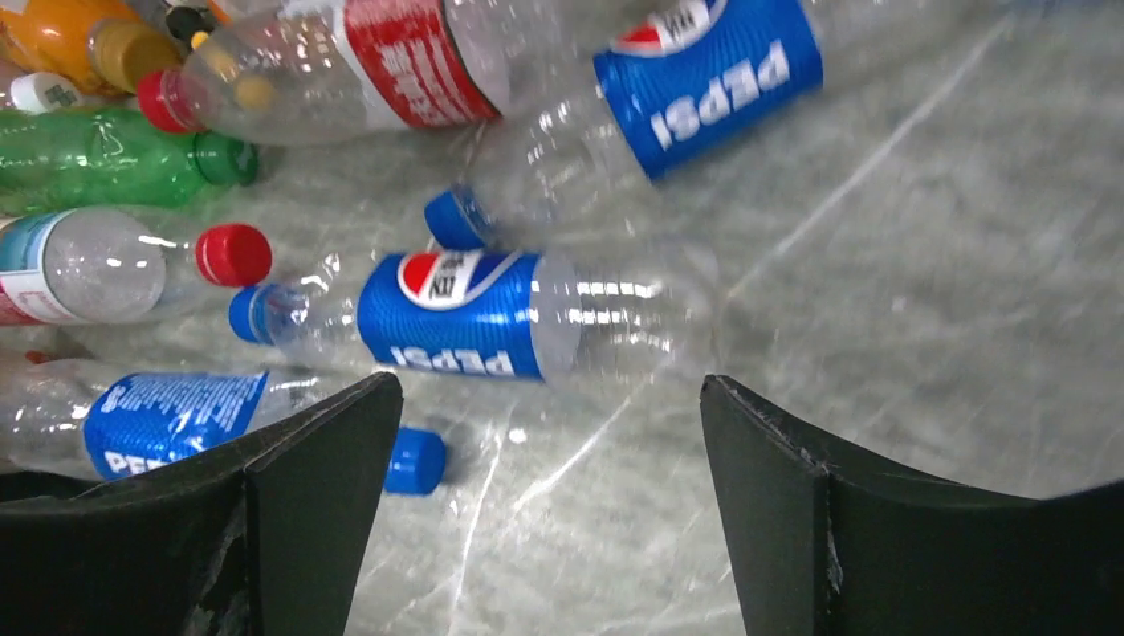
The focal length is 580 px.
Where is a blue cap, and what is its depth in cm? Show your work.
Position in the image: (415, 471)
Edges: (409, 495), (426, 431)
Size in pixels = sqrt((426 - 409)^2 + (495 - 431)^2) = 66 px
Physical size ≈ 2.8 cm
Distance = focal length * physical size / size in pixels = 580 * 2.8 / 66 = 24.6 cm
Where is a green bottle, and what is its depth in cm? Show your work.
Position in the image: (84, 158)
Edges: (126, 109), (130, 203)
Size in pixels = sqrt((130 - 126)^2 + (203 - 109)^2) = 94 px
Physical size ≈ 5.0 cm
Distance = focal length * physical size / size in pixels = 580 * 5.0 / 94 = 30.9 cm
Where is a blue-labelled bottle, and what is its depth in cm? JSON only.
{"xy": [583, 318], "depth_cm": 21.5}
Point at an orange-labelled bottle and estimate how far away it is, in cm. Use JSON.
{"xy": [84, 40], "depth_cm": 33.6}
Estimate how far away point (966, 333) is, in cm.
22.1
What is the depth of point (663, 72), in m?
0.214
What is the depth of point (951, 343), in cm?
22.2
